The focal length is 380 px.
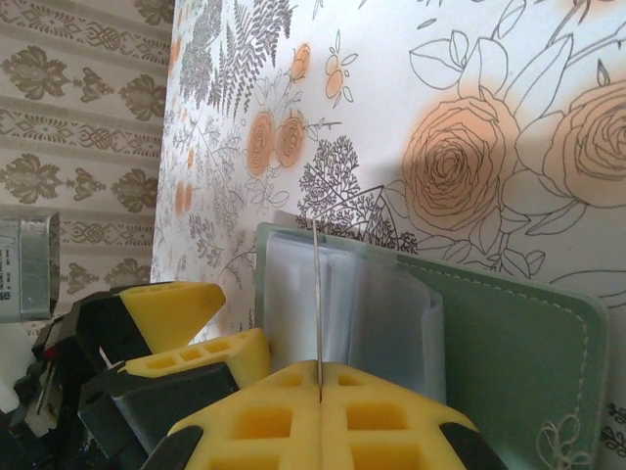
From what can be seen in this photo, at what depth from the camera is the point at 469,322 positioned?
10.1 centimetres

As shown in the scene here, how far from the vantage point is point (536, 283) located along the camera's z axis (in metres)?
0.088

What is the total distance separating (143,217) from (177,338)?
40.8 centimetres

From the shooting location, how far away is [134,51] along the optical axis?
0.556 meters

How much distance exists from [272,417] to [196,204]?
12.16 inches

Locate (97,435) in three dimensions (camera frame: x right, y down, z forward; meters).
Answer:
(-0.072, 0.066, 0.124)

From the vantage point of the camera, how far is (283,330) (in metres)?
0.168

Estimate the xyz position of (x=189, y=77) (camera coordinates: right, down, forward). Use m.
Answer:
(-0.136, -0.169, 0.409)

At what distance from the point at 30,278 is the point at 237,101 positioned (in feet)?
0.582

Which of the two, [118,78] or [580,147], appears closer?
[580,147]

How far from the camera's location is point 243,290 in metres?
0.243

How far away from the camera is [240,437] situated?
0.067m

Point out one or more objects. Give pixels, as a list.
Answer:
- thin dark credit card (315, 295)

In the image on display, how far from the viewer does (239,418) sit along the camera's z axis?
68 mm

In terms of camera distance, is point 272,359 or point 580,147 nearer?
point 580,147

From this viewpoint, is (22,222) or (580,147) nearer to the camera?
(580,147)

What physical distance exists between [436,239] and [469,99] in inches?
1.61

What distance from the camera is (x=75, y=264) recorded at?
0.559 metres
